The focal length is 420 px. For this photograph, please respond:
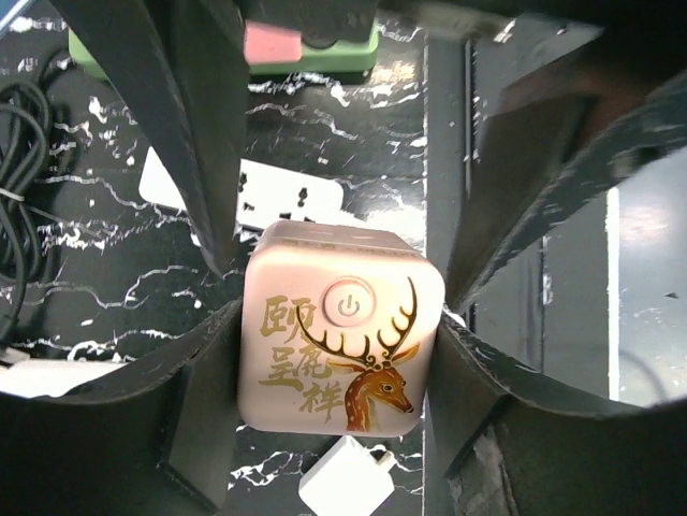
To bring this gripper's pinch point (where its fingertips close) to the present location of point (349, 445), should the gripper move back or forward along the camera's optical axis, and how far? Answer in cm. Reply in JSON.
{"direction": "forward", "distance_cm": 18.4}

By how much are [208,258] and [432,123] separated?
297 millimetres

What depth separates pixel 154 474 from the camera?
7.1cm

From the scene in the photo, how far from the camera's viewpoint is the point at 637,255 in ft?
1.209

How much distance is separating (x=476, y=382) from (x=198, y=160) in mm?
81

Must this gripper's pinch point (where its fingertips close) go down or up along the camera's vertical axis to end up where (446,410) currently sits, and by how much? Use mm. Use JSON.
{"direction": "down", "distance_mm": 22}

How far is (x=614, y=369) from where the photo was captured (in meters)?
0.365

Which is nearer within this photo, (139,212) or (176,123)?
(176,123)

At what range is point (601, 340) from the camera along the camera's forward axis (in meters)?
0.365

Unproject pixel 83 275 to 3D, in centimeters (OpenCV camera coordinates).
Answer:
(-22.4, 1.2, 35.5)

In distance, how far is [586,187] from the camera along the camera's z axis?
94mm

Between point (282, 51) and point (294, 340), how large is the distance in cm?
27.4

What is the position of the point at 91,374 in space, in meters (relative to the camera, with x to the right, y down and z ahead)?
(-0.193, 0.086, 0.315)

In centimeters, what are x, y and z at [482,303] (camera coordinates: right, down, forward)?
(12.0, 3.6, 36.5)

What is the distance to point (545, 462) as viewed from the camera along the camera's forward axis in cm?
6.1

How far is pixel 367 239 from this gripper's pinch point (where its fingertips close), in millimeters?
31

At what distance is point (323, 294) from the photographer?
11.4 cm

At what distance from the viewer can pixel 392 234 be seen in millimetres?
148

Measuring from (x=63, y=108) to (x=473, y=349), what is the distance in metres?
0.406

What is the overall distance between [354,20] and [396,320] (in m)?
0.081

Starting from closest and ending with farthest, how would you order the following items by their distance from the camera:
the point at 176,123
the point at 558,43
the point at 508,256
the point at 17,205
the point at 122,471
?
the point at 122,471, the point at 176,123, the point at 508,256, the point at 17,205, the point at 558,43

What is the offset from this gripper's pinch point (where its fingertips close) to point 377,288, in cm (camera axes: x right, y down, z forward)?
(1.1, -1.2, -3.4)

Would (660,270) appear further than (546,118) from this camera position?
Yes

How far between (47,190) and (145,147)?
0.091 m

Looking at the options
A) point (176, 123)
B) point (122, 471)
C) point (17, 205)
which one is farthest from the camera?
point (17, 205)

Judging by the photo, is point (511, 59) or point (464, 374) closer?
point (464, 374)

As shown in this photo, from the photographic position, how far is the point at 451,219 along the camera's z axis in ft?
1.221
